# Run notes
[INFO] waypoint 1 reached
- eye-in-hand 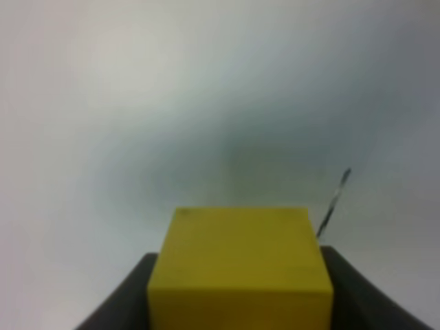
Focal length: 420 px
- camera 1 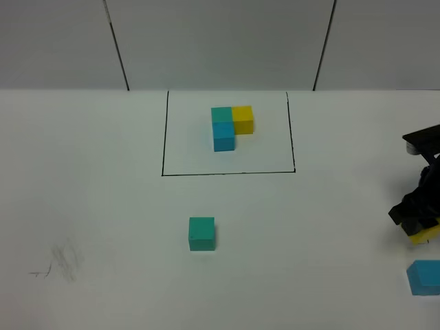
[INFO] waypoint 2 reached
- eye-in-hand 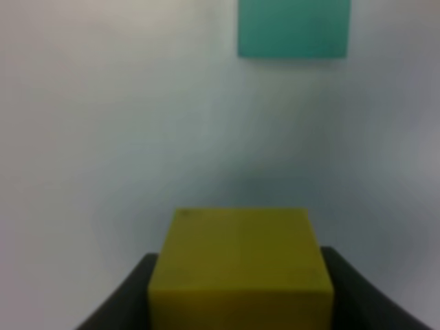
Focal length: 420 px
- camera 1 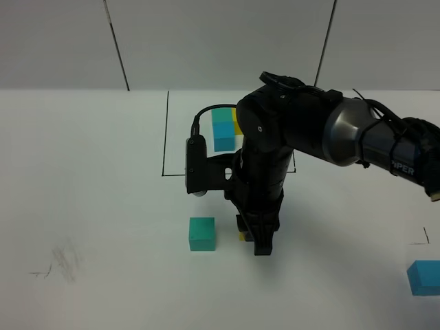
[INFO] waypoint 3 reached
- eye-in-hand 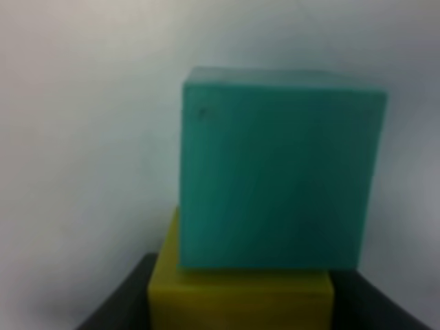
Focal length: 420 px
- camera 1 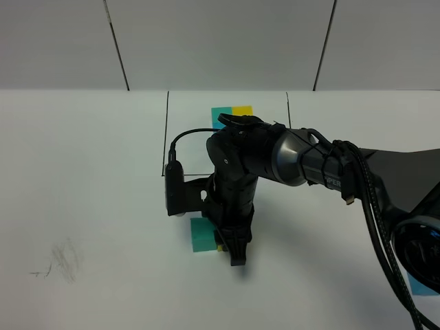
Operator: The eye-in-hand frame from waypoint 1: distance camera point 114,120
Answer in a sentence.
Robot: The estimated depth of point 114,120 from the camera is 169 mm.
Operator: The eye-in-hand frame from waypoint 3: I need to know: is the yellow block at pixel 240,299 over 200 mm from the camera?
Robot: no
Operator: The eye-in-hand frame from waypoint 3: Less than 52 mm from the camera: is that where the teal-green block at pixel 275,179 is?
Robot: no
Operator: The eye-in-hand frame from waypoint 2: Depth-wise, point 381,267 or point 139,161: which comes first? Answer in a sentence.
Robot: Between point 381,267 and point 139,161, the lens is nearest to point 381,267.
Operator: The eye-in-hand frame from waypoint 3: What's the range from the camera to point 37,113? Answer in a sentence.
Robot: Point 37,113 is at a depth of 129 mm.
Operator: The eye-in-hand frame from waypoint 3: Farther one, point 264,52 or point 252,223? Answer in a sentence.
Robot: Given point 264,52 and point 252,223, the farther one from the lens is point 264,52.
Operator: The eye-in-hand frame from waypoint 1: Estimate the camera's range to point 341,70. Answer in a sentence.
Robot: The z-distance from the camera to point 341,70 is 164 mm.
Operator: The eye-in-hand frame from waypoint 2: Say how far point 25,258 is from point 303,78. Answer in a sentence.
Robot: From point 25,258 to point 303,78 it is 172 mm.
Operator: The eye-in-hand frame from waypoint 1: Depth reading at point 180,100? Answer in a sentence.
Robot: The scene depth at point 180,100 is 168 mm.
